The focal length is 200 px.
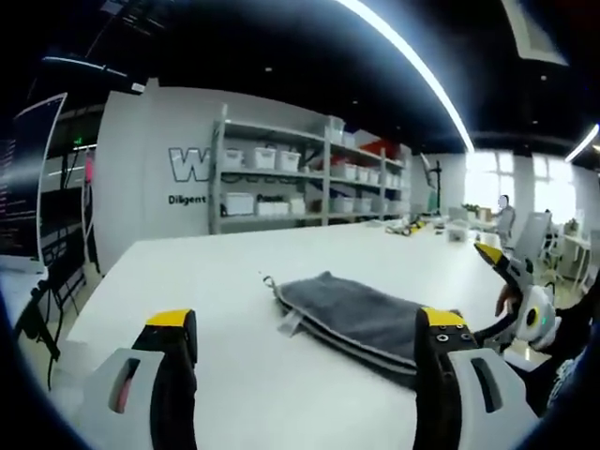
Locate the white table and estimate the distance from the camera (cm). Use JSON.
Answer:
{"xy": [206, 273], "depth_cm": 49.5}

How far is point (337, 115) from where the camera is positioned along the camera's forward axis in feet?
11.46

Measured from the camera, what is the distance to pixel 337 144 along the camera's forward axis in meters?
2.89

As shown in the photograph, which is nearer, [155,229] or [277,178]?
[155,229]

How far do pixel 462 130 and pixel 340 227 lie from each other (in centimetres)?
390.8

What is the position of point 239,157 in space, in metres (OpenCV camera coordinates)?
(-0.756, -0.793, 2.170)

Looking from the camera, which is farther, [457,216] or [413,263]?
[457,216]

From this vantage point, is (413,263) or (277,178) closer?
(413,263)

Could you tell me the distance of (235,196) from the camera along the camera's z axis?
89.87 inches

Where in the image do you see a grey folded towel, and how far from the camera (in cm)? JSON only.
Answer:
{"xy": [352, 311], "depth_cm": 30.2}

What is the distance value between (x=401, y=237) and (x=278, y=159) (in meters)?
1.75

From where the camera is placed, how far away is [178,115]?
1984 millimetres

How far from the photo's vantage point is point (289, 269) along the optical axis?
56.8 centimetres

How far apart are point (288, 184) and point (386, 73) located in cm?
236.2

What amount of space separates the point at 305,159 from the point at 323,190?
82.7 cm

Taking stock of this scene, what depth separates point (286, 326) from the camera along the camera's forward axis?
29.1 cm

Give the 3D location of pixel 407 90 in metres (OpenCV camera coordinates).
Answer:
(1.697, -2.193, 2.384)

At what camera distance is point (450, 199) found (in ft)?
15.41

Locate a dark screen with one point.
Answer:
(23, 178)

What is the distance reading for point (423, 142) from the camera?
4481 millimetres
